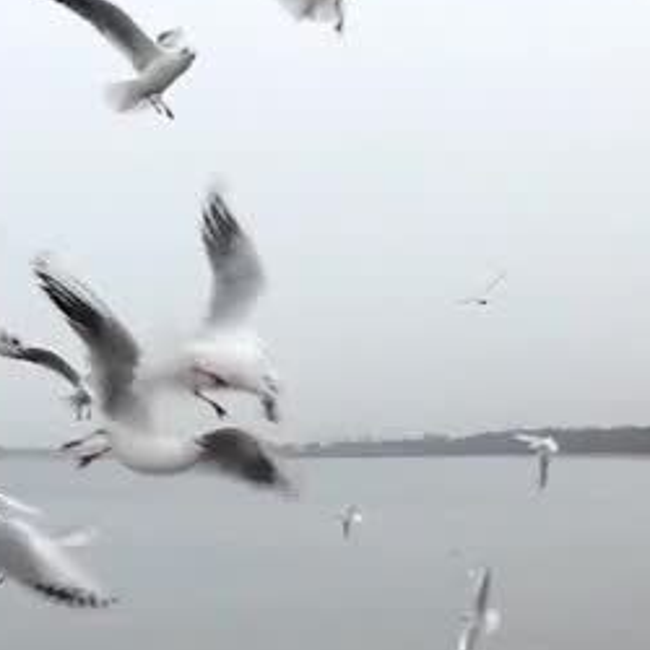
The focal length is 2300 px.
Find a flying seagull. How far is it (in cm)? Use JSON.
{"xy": [133, 404], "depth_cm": 410.3}
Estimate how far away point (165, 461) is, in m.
4.10
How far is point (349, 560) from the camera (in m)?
4.80
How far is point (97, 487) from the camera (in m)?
4.30
